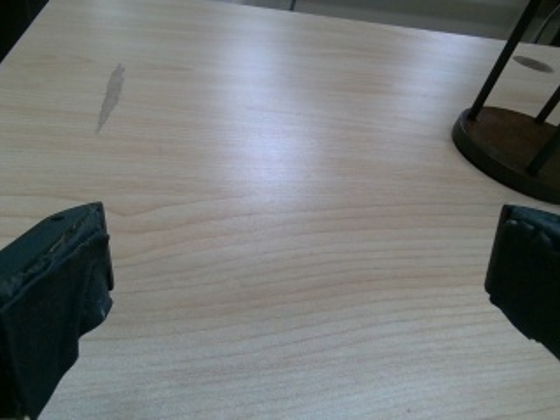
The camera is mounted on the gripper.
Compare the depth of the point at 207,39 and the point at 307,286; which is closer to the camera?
The point at 307,286
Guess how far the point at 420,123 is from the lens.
299 mm
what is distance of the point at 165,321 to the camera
136 mm
